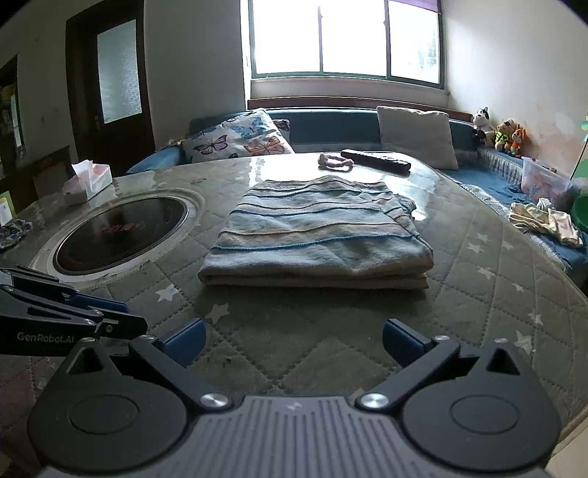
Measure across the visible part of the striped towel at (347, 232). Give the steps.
Actual span: about 19.7 cm
Opposite edges: (223, 229), (419, 234)
Apparent span = sqrt((419 - 223)^2 + (234 - 229)^2) = 196 px
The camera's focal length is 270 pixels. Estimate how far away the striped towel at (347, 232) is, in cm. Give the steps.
Depth = focal length * actual span / apparent span = 270 * 19.7 / 196 = 27.1 cm
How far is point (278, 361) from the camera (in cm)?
17.6
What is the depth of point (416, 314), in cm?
20.3
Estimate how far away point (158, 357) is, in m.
0.073
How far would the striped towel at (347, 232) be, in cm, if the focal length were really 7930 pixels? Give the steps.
Depth = focal length * actual span / apparent span = 7930 * 19.7 / 196 = 797.0 cm
